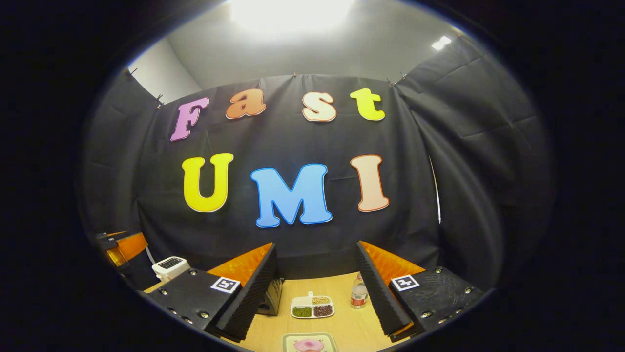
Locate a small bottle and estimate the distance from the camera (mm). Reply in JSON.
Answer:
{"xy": [359, 293], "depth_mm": 349}

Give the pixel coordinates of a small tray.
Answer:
[288, 338]

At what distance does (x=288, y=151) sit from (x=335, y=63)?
3.808 feet

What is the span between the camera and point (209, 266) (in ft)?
1.839

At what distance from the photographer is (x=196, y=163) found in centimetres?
63.9

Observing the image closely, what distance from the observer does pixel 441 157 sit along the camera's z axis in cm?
60.4

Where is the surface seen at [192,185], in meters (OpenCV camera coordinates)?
(-0.614, 0.033, 0.618)

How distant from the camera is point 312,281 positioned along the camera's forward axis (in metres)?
0.603

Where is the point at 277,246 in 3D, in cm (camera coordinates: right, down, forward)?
(-16.4, 34.4, 63.8)

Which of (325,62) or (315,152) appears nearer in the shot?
(315,152)

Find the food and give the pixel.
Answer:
(308, 345)

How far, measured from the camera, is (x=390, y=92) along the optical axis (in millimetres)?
848

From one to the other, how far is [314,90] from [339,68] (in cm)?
59.9

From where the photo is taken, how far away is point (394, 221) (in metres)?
0.696

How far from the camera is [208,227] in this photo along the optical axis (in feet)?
1.980

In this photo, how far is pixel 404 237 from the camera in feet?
2.218

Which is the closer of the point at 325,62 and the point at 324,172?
the point at 324,172

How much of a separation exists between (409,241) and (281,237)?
0.666m

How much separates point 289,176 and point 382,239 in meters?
0.576
